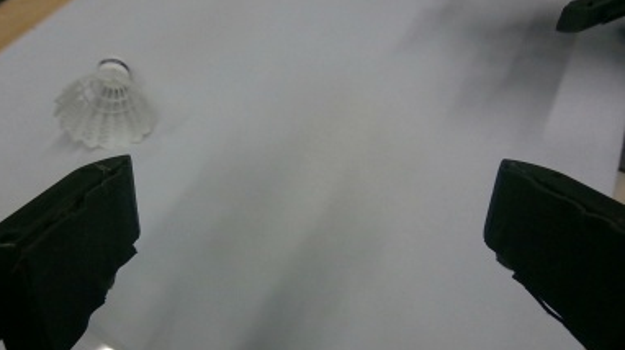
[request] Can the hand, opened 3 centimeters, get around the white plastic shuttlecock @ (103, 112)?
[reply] no
